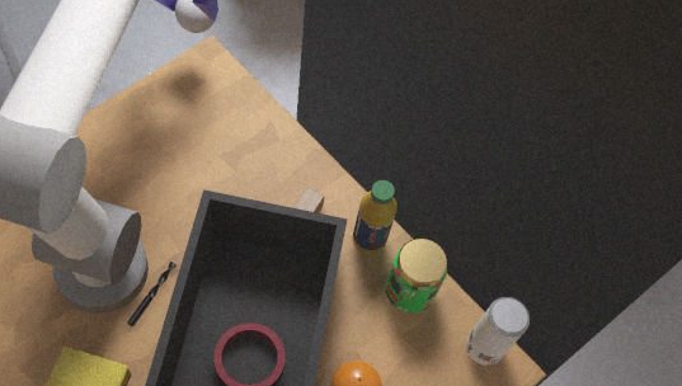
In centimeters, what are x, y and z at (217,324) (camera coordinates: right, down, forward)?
(-17.3, 18.5, 114.8)

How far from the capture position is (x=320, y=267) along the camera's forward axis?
1204mm

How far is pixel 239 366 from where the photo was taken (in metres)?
1.123

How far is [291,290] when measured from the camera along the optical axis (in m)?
1.183

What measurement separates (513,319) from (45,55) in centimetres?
64.1

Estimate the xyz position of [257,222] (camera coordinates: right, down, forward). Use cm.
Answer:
(-11.7, 4.2, 114.6)

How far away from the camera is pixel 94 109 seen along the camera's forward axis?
1.300 metres

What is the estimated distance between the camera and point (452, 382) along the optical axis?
3.751ft

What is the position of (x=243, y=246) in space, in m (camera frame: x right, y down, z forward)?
(-0.144, 0.080, 1.208)

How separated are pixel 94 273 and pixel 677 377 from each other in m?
1.543

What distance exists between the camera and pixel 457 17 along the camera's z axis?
1.227 m

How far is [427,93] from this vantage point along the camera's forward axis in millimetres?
1410

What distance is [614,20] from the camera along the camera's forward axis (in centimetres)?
100.3

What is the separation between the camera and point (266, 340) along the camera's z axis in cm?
114.3
